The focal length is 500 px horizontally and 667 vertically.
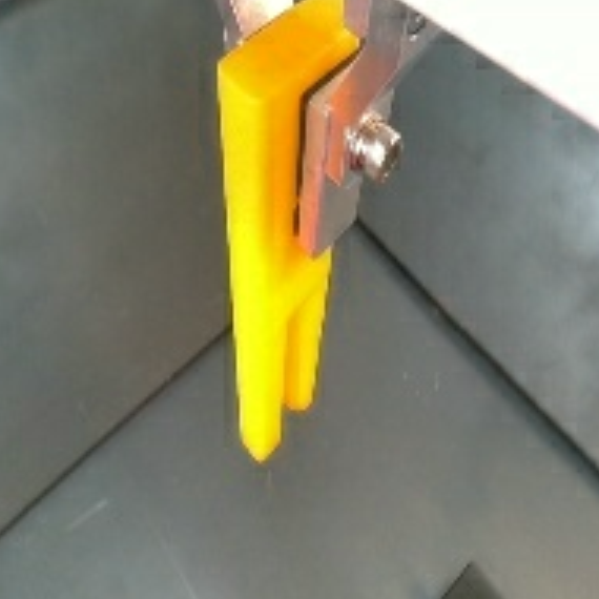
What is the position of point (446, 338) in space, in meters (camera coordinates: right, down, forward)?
(0.117, 0.024, 0.406)

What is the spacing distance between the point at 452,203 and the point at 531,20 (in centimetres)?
34.9

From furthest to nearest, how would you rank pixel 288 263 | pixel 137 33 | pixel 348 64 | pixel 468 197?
pixel 468 197
pixel 137 33
pixel 288 263
pixel 348 64

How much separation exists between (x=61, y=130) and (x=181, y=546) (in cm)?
21.7

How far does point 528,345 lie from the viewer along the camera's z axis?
0.38 metres

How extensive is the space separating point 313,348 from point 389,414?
180 millimetres

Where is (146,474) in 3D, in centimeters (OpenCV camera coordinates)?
(-10.7, 9.2, 33.7)

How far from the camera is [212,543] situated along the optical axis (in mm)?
321

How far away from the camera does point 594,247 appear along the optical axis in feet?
1.18

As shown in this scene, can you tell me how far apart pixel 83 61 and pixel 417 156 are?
26.3cm

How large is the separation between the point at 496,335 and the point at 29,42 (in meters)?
0.36

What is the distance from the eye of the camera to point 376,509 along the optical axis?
1.117 feet

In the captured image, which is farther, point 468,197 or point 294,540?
point 468,197

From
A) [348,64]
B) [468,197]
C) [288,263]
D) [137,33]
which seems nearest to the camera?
[348,64]

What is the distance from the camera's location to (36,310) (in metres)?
0.31

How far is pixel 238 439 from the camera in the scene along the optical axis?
1.164 ft

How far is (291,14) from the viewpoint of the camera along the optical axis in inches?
5.11

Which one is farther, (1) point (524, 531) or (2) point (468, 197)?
(2) point (468, 197)

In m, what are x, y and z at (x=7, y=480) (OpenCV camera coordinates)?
(-0.189, 0.088, 0.305)

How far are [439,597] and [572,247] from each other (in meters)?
0.21

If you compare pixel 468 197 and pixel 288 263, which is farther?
pixel 468 197

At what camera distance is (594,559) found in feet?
1.11

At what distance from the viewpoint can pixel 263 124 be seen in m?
0.12
